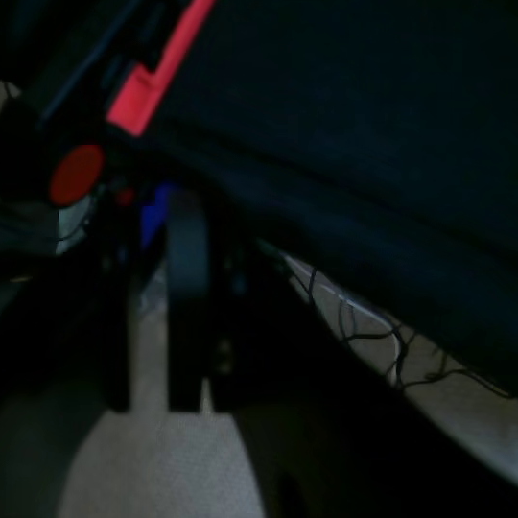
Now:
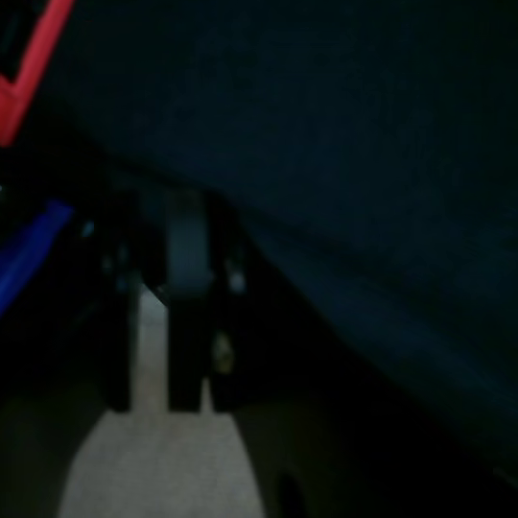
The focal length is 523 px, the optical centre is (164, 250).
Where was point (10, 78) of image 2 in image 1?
[150, 67]
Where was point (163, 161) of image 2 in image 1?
[303, 155]
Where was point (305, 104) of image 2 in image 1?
[468, 99]
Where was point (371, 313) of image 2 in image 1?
out of view
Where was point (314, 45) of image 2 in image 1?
[482, 38]
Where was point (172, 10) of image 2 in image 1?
[323, 1]
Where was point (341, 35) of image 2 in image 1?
[514, 27]
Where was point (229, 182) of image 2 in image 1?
[376, 178]
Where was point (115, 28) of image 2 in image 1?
[260, 19]
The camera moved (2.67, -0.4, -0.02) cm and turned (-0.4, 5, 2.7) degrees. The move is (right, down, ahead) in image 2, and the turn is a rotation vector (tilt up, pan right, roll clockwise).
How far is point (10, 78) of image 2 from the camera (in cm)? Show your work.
In image 1: (150, 67)
Lens distortion: small
Without the rotation = (150, 67) rotated by (0.4, -5, -2.7) degrees = (95, 64)
Shift in x = 95 - 10 = 85 px
Pixels from centre = 95 - 164 = -69 px
Depth = (focal length * move right - pixels from centre * move ahead) / shift = (523 * 2.67 - (-69) * (-0.02)) / 85 = (1396.41 - 1.38) / 85 = 1395.03 / 85 = 16.4 cm
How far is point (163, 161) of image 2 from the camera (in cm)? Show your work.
In image 1: (303, 155)
Lens distortion: small
Without the rotation = (303, 155) rotated by (0.4, -5, -2.7) degrees = (251, 148)
Shift in x = 251 - 163 = 88 px
Pixels from centre = 251 - 164 = 87 px
Depth = (focal length * move right - pixels from centre * move ahead) / shift = (523 * 2.67 - 87 * (-0.02)) / 88 = (1396.41 - (-1.74)) / 88 = 1398.15 / 88 = 15.9 cm
